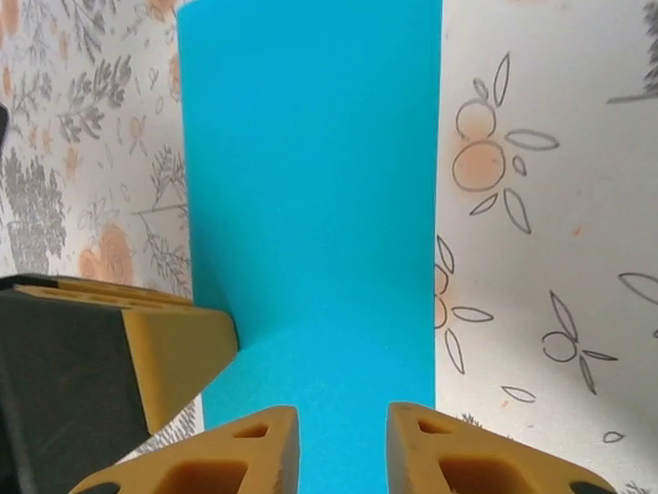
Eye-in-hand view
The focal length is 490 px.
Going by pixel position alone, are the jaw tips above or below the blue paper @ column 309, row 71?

Below

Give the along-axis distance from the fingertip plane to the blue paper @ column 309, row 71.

7.7 centimeters

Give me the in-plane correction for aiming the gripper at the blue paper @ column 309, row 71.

Left by 0.9 centimeters, up by 5.6 centimeters

